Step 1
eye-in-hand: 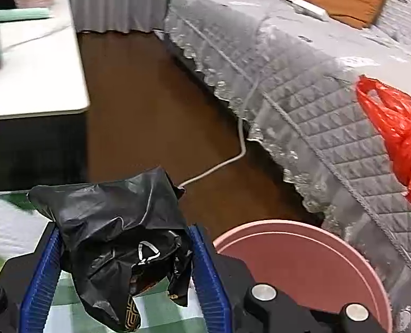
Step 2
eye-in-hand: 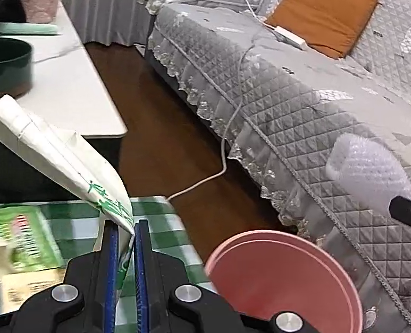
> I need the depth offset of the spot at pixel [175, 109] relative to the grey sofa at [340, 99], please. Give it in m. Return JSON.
{"answer_m": 0.724}
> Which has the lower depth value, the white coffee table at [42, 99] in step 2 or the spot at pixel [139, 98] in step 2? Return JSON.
{"answer": "white coffee table at [42, 99] in step 2"}
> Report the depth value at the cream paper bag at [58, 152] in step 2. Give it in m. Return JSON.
{"answer_m": 0.107}
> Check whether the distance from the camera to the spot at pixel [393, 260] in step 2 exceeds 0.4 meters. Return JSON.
{"answer": true}
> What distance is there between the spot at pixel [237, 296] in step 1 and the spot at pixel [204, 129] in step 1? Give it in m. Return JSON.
{"answer_m": 1.086}
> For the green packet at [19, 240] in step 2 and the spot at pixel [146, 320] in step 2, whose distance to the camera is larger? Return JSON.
{"answer": "green packet at [19, 240] in step 2"}
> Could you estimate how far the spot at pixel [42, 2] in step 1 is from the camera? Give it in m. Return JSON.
{"answer_m": 0.675}
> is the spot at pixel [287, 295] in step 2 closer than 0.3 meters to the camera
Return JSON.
{"answer": false}
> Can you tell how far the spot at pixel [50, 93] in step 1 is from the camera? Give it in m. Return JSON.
{"answer_m": 0.317}
